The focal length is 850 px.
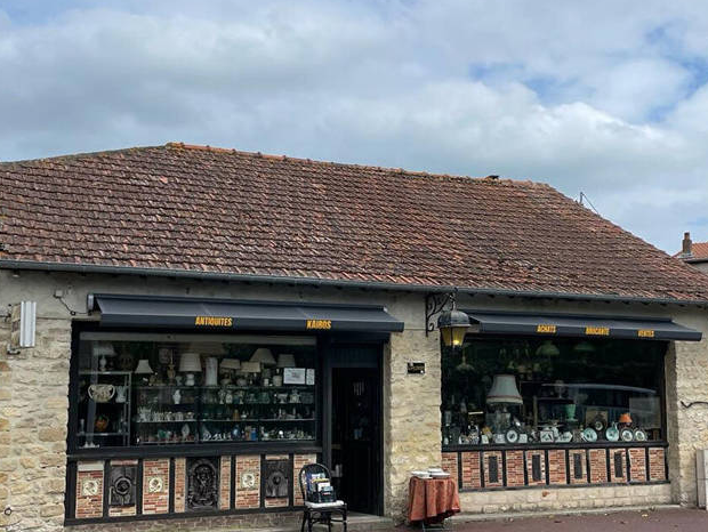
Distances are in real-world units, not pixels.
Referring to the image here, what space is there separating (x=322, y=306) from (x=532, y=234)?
4918 mm

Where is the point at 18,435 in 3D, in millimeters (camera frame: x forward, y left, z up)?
(9705, 3856, -1951)

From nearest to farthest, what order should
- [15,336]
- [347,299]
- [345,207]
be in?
[15,336], [347,299], [345,207]

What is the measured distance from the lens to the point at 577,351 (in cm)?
1363

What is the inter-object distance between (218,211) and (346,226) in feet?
6.52

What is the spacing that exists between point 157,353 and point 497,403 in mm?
5248

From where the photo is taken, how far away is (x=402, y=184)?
1575 cm

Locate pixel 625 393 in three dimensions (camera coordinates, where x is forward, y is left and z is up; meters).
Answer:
(13.78, -4.45, -2.09)

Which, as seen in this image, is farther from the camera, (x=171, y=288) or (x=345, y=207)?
(x=345, y=207)

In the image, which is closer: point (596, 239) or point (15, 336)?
point (15, 336)

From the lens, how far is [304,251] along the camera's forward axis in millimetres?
11806

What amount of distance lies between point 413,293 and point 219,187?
3559 millimetres

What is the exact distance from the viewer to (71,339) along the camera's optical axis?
10396mm

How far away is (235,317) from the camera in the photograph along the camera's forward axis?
10.5 metres

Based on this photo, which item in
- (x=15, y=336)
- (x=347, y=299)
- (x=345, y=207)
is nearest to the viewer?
(x=15, y=336)

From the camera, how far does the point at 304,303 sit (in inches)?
448

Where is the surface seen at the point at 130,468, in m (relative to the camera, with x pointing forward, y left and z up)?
(10.55, 2.81, -2.55)

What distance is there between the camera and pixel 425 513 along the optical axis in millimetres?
11155

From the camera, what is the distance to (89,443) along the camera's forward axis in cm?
1049

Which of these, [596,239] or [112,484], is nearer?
[112,484]

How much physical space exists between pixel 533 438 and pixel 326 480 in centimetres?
370

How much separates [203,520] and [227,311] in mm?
2713

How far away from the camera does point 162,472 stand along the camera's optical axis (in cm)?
1069
